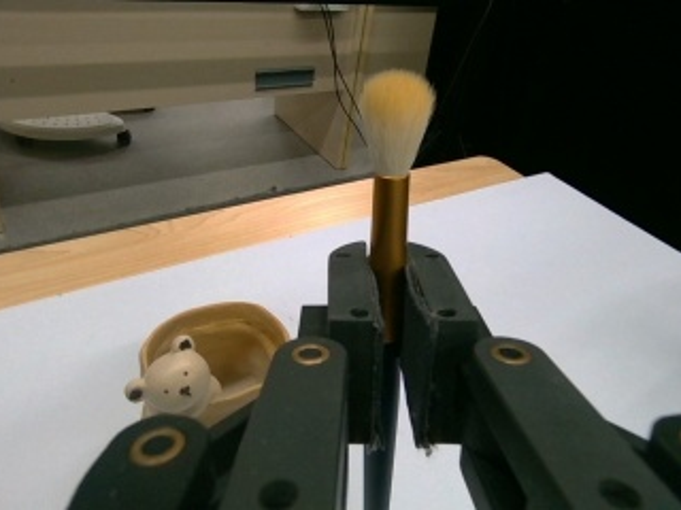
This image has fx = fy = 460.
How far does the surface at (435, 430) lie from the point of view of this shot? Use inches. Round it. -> 3
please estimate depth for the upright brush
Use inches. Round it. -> 4
